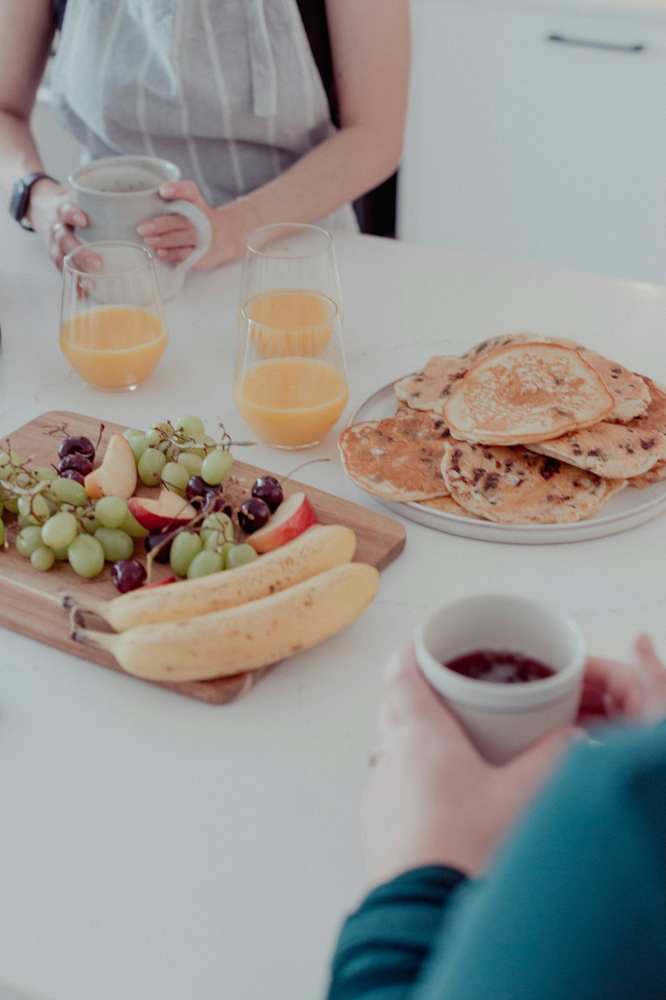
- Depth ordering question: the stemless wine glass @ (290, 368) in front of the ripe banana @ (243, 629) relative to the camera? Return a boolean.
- False
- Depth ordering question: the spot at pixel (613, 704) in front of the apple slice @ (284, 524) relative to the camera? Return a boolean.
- True
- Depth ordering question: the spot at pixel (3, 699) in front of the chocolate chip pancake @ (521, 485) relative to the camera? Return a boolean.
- True
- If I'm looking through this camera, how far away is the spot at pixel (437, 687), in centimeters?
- 74.0 centimeters
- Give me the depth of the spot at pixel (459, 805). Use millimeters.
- 705 millimeters
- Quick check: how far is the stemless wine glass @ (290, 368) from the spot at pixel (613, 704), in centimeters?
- 40.3 centimeters
